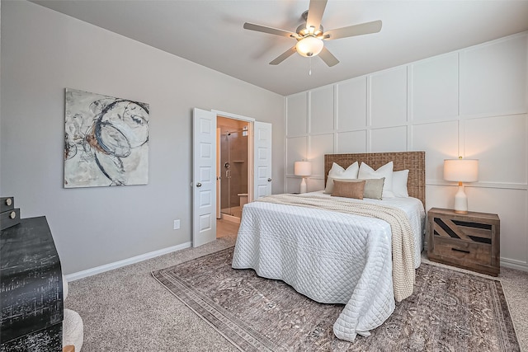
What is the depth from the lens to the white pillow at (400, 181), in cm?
327.0
